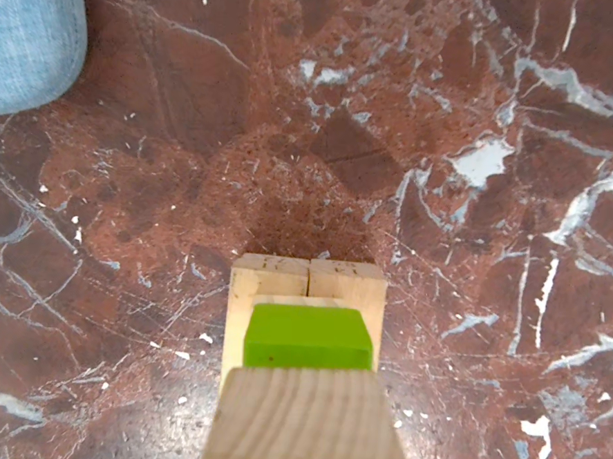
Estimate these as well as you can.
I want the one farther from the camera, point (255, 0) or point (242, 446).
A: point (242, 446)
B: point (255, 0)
B
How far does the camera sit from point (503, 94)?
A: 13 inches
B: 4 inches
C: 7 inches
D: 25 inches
C
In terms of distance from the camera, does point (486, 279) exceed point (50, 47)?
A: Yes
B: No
A
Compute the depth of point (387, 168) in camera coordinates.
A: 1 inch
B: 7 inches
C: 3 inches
B
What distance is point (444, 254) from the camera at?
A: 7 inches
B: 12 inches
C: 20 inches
A
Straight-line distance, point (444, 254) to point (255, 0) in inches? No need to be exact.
4 inches
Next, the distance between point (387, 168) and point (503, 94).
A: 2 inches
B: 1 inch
A
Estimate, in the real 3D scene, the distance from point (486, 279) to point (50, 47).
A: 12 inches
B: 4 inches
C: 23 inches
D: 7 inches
D
